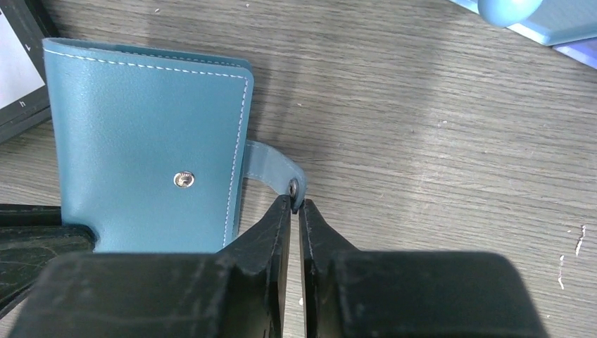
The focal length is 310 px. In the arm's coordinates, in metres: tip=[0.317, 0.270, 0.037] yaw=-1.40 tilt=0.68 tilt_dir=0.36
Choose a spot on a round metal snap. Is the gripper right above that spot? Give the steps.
Round metal snap: at (183, 177)
Where the gripper would land: (301, 190)
Offset right in the picture ≈ -0.046 m
Offset up in the picture ≈ 0.016 m
Picture right, in the arm's axes = (cos(yaw), sin(yaw)) = (cos(-1.40), sin(-1.40)) = (0.170, -0.985)
Picture up, in the arm's axes = (-sin(yaw), cos(yaw)) = (0.985, 0.170)
Move = offset right × picture right + offset up × picture up = -0.046 × (0.170, -0.985) + 0.016 × (0.985, 0.170) = (0.008, 0.048) m
New position = tip + move = (0.317, 0.270) + (0.008, 0.048) = (0.325, 0.318) m
Length of the move = √(0.008² + 0.048²) = 0.049 m
Lined up (within 0.02 m)? 0.049 ≥ 0.02, so no
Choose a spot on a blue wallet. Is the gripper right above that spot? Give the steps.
Blue wallet: at (150, 105)
Where the gripper would land: (301, 190)
Offset right in the picture ≈ -0.052 m
Offset up in the picture ≈ 0.047 m
Picture right, in the arm's axes = (cos(yaw), sin(yaw)) = (cos(-1.40), sin(-1.40)) = (0.170, -0.985)
Picture up, in the arm's axes = (-sin(yaw), cos(yaw)) = (0.985, 0.170)
Move = offset right × picture right + offset up × picture up = -0.052 × (0.170, -0.985) + 0.047 × (0.985, 0.170) = (0.037, 0.059) m
New position = tip + move = (0.317, 0.270) + (0.037, 0.059) = (0.354, 0.329) m
Length of the move = √(0.037² + 0.059²) = 0.070 m
Lined up (within 0.02 m)? 0.070 ≥ 0.02, so no
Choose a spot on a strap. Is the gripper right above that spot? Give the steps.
Strap: at (268, 167)
Where the gripper would land: (301, 190)
Offset right in the picture ≈ -0.016 m
Offset up in the picture ≈ 0.015 m
Picture right, in the arm's axes = (cos(yaw), sin(yaw)) = (cos(-1.40), sin(-1.40)) = (0.170, -0.985)
Picture up, in the arm's axes = (-sin(yaw), cos(yaw)) = (0.985, 0.170)
Move = offset right × picture right + offset up × picture up = -0.016 × (0.170, -0.985) + 0.015 × (0.985, 0.170) = (0.012, 0.018) m
New position = tip + move = (0.317, 0.270) + (0.012, 0.018) = (0.329, 0.288) m
Length of the move = √(0.012² + 0.018²) = 0.022 m
Lined up (within 0.02 m)? 0.022 ≥ 0.02, so no
